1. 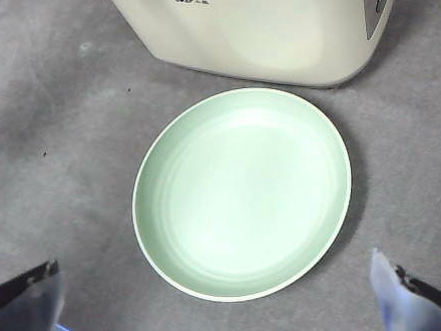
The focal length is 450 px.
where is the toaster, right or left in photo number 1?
right
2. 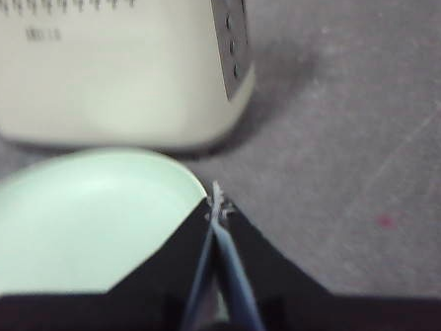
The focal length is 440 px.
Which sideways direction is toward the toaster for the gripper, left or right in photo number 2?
left
